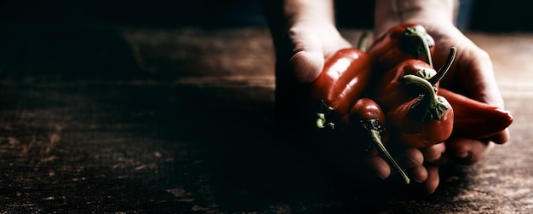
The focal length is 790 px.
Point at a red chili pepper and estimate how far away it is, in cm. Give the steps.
Pixel: (373, 128)
Opposite edges: (357, 101), (407, 183)
Size in pixels = √((407 − 357)² + (183 − 101)²) = 96 px
Real size ≈ 7.3 cm
Distance = focal length × real size / size in pixels = 790 × 7.3 / 96 = 60.1 cm
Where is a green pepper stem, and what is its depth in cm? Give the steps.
Pixel: (386, 153)
Opposite edges: (369, 130), (408, 183)
Size in pixels = √((408 − 369)² + (183 − 130)²) = 66 px
Real size ≈ 4.9 cm
Distance = focal length × real size / size in pixels = 790 × 4.9 / 66 = 58.7 cm
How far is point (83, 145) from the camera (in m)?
0.67
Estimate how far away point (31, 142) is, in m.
0.67
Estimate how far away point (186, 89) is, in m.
0.82
